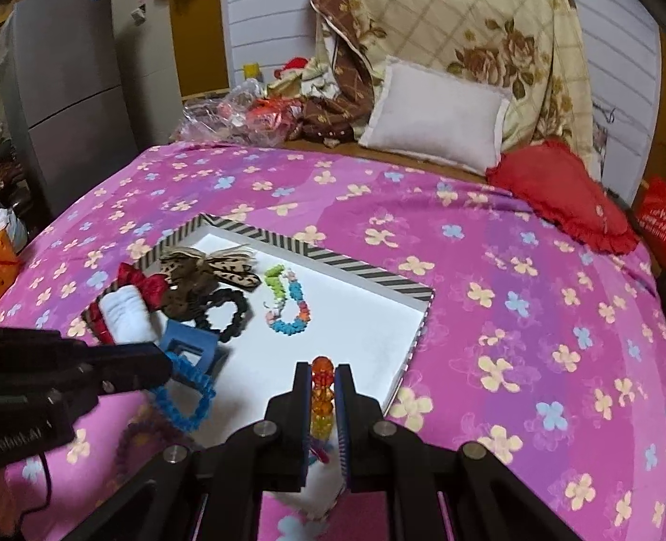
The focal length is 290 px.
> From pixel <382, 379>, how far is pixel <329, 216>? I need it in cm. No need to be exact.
Roughly 25 centimetres in a straight line.
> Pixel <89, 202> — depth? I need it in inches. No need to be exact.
I'd estimate 22 inches.
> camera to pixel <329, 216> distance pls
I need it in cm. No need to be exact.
42 centimetres from the camera.
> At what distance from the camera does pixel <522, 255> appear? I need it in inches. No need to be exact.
Approximately 15 inches.
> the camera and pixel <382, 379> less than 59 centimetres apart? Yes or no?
yes
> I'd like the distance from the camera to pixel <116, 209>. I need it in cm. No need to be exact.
Pixel <116, 209> sits about 51 centimetres away.
